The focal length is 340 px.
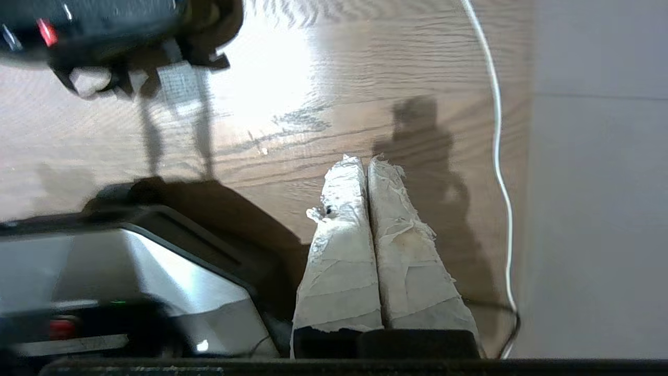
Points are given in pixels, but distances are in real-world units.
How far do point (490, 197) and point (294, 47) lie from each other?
1.506 feet

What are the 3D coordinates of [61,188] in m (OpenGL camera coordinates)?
(-0.509, -0.001, -0.626)

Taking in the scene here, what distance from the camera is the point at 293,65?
0.574 meters

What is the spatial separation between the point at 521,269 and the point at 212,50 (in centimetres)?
73.9

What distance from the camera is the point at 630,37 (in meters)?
0.390

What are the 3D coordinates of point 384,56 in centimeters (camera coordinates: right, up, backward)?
(8.5, 22.4, -57.2)

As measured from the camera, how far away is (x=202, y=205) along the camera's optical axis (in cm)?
64.3

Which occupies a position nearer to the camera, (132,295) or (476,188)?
(132,295)

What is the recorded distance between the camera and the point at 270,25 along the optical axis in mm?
555

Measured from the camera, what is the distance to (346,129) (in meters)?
0.605

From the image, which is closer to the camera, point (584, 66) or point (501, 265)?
point (584, 66)

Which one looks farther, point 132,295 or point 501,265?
point 501,265

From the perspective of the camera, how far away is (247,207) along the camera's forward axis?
0.646 metres

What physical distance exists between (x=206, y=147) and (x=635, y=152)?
629 mm

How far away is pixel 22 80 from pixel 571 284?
0.978 metres

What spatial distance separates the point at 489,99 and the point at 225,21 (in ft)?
1.540

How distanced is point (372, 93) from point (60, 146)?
1.853ft

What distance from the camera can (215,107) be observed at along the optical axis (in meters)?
0.590

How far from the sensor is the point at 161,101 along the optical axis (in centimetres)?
58.5

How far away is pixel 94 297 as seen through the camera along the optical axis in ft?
1.364

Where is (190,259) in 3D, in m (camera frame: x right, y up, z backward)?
(-0.169, -0.084, -0.397)
